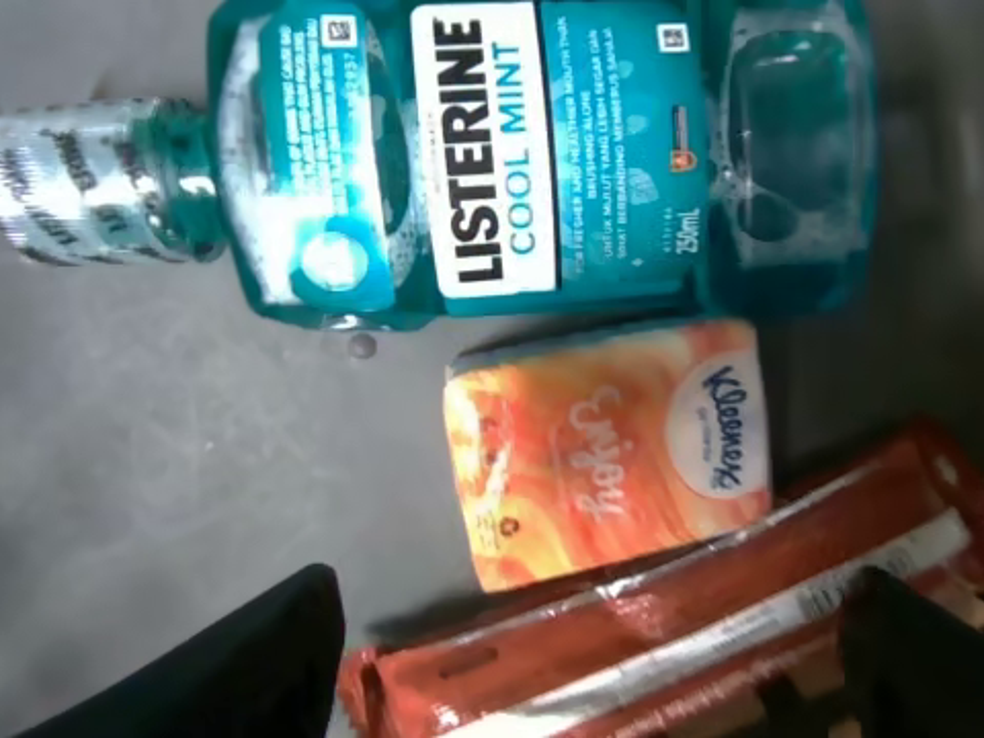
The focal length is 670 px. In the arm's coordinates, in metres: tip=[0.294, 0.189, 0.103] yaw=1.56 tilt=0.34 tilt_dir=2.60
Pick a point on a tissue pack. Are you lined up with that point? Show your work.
Tissue pack: pixel (613, 452)
Spot straight below the gripper: (537, 478)
Error right in the image ≈ 0.017 m
Error up in the image ≈ 0.005 m
Image right, in the arm's axes = (cos(yaw), sin(yaw)) = (cos(1.56), sin(1.56)) = (0.011, 1.000)
Image up, in the arm's axes = (-sin(yaw), cos(yaw)) = (-1.000, 0.011)
Move = error right · image right + error up · image up = 0.017 · (0.011, 1.000) + 0.005 · (-1.000, 0.011) = (-0.005, 0.017) m
Goal = tip + move = (0.294, 0.189) + (-0.005, 0.017) = (0.289, 0.206) m
Length of the move = √((-0.005)² + 0.017²) = 0.018 m
Lined up (within 0.02 m)? 0.018 < 0.02, so yes
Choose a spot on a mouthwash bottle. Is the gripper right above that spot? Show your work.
Mouthwash bottle: pixel (540, 152)
Spot straight below the gripper: (537, 478)
Error right in the image ≈ -0.001 m
Error up in the image ≈ 0.069 m
Image right, in the arm's axes = (cos(yaw), sin(yaw)) = (cos(1.56), sin(1.56)) = (0.011, 1.000)
Image up, in the arm's axes = (-sin(yaw), cos(yaw)) = (-1.000, 0.011)
Move = error right · image right + error up · image up = -0.001 · (0.011, 1.000) + 0.069 · (-1.000, 0.011) = (-0.069, 0.000) m
Goal = tip + move = (0.294, 0.189) + (-0.069, 0.000) = (0.225, 0.189) m
Length of the move = √((-0.069)² + 0.000²) = 0.069 m
Lined up (within 0.02 m)? 0.069 ≥ 0.02, so no
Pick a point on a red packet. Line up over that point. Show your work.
Red packet: pixel (706, 595)
Spot straight below the gripper: (537, 478)
Error right in the image ≈ 0.040 m
Error up in the image ≈ -0.032 m
Image right, in the arm's axes = (cos(yaw), sin(yaw)) = (cos(1.56), sin(1.56)) = (0.011, 1.000)
Image up, in the arm's axes = (-sin(yaw), cos(yaw)) = (-1.000, 0.011)
Move = error right · image right + error up · image up = 0.040 · (0.011, 1.000) + (-0.032) · (-1.000, 0.011) = (0.032, 0.040) m
Goal = tip + move = (0.294, 0.189) + (0.032, 0.040) = (0.326, 0.229) m
Length of the move = √(0.032² + 0.040²) = 0.051 m
Already lined up (within 0.02 m)? 0.051 ≥ 0.02, so no
